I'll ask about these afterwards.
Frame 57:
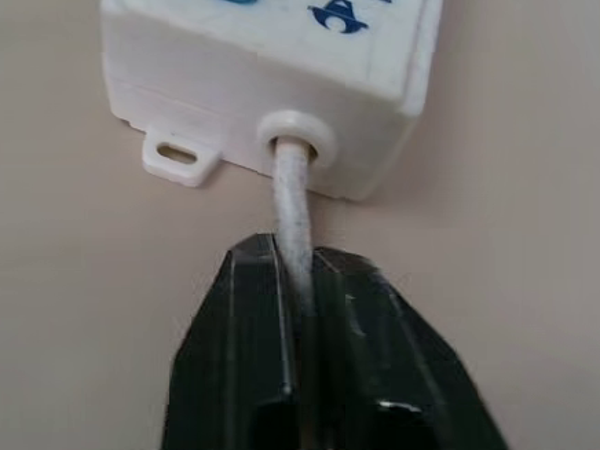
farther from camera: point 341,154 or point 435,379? Point 341,154, by depth.
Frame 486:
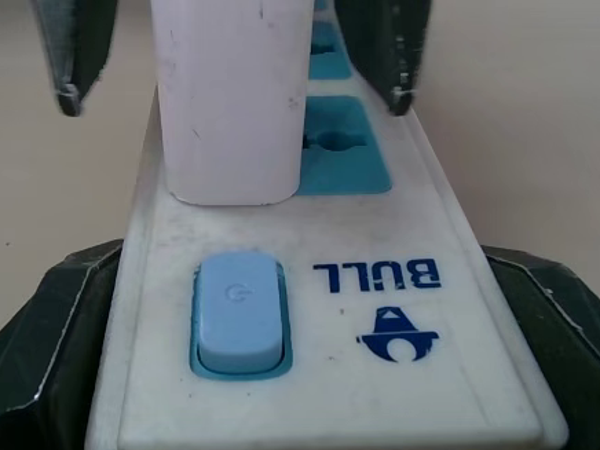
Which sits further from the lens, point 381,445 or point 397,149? Point 397,149 is further away.
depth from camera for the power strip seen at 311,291 The power strip seen at 311,291 sits about 77 mm away.
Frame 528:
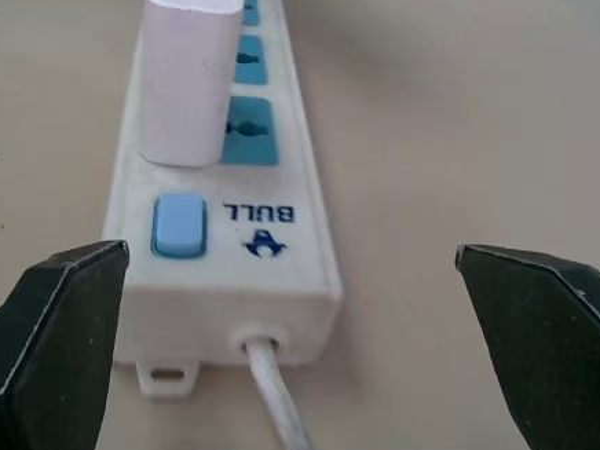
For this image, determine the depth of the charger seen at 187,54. The depth is 123 mm.
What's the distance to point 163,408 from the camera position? Point 163,408 sits about 142 mm away.
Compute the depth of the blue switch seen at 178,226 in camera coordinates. 130 mm.
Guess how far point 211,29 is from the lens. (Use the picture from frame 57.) 96 mm or so.
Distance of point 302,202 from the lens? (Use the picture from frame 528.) Looks like 150 mm.
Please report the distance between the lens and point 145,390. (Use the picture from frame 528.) Depth: 143 mm.
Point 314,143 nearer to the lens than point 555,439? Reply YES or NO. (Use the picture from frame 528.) NO
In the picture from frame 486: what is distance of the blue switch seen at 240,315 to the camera 69 mm or so.
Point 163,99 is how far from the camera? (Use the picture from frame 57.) I'd say 110 mm.
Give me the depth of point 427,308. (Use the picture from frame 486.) The depth is 76 mm.
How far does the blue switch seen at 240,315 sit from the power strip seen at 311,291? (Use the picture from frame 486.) I get 13 mm.
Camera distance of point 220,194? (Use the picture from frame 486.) Approximately 86 mm.
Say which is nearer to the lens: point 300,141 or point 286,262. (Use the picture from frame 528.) I'd say point 286,262.
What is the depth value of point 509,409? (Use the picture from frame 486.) I'd estimate 66 mm.
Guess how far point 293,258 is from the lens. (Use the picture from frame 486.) 81 mm or so.
